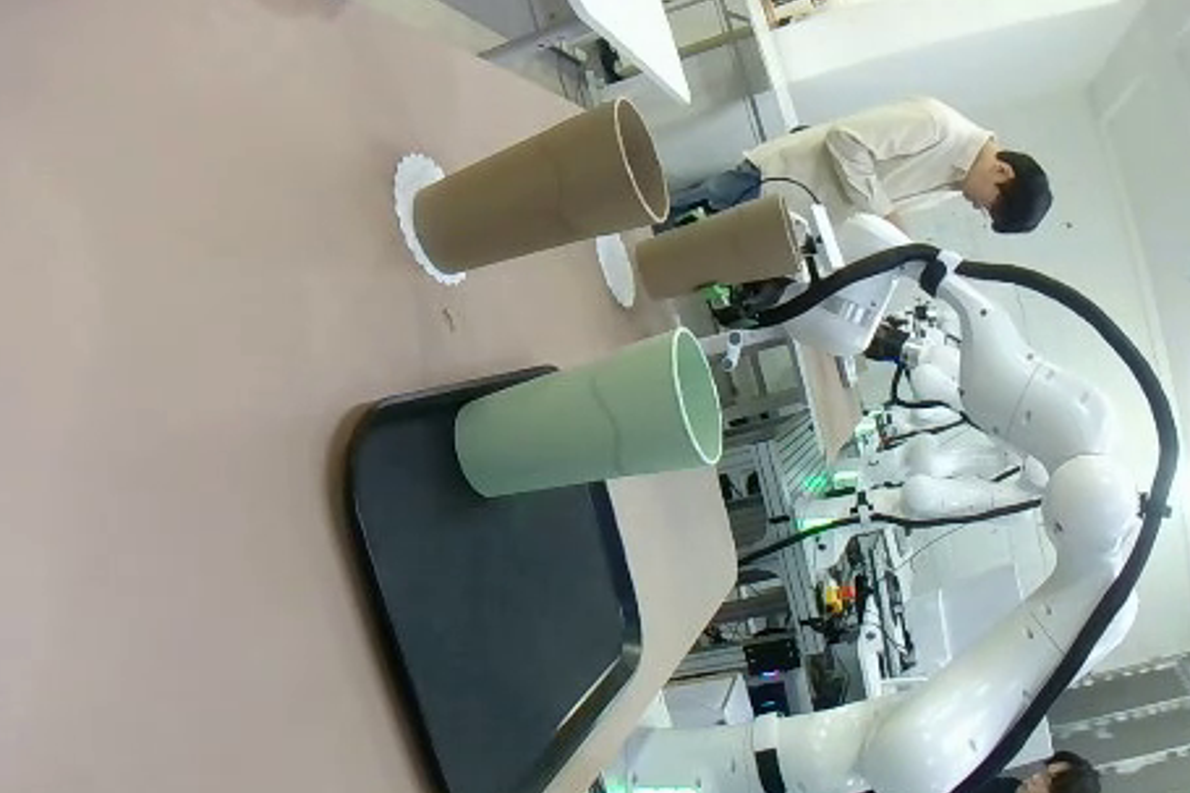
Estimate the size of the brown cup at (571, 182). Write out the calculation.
Actual span: about 16.7 cm
Edges: (420, 233), (656, 154)
Span in pixels = sqrt((656 - 420)^2 + (233 - 154)^2) = 249 px
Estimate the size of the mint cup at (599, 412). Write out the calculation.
Actual span: about 17.0 cm
Edges: (456, 436), (714, 393)
Span in pixels = sqrt((714 - 456)^2 + (436 - 393)^2) = 262 px
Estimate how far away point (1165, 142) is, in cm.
394.0
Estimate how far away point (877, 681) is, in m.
2.568
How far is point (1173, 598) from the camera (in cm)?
497.7
